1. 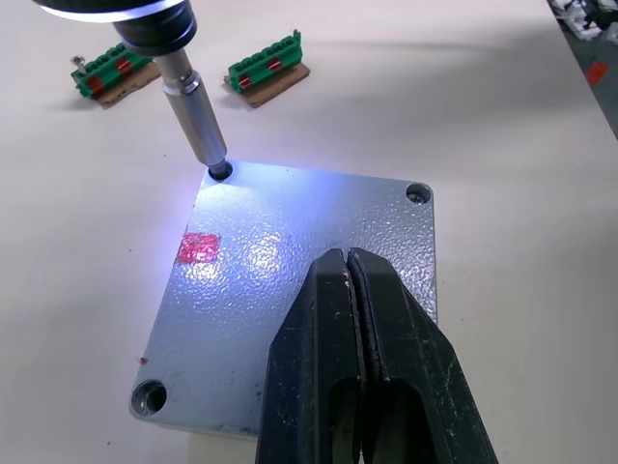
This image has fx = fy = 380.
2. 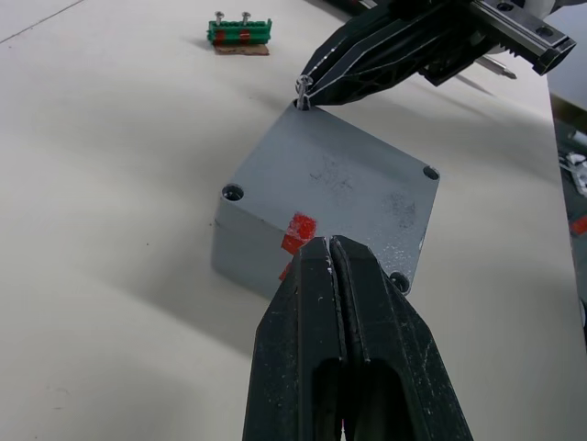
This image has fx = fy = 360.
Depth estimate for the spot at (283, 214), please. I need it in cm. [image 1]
Along the camera's viewing axis, the spot at (283, 214) is 10.9 centimeters out.
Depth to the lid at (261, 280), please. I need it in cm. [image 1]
The range from the camera to the lid at (261, 280) is 9.9 centimeters.
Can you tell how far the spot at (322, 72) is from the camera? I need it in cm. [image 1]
The depth of the spot at (322, 72) is 21.2 centimeters.
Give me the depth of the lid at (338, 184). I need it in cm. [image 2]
Looking through the camera, the lid at (338, 184) is about 14.5 centimeters away.
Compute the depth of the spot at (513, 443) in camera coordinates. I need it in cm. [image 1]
Along the camera's viewing axis, the spot at (513, 443) is 11.1 centimeters out.
